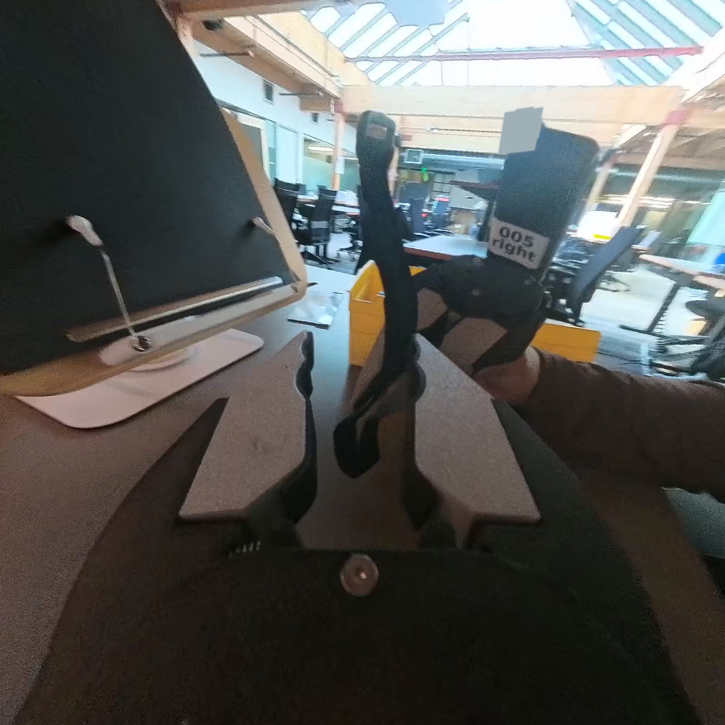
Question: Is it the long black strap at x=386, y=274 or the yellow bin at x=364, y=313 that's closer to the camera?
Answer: The long black strap

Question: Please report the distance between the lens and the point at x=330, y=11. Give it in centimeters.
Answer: Around 494.1 centimeters

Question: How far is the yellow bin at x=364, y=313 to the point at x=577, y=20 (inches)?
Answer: Around 277.5 inches

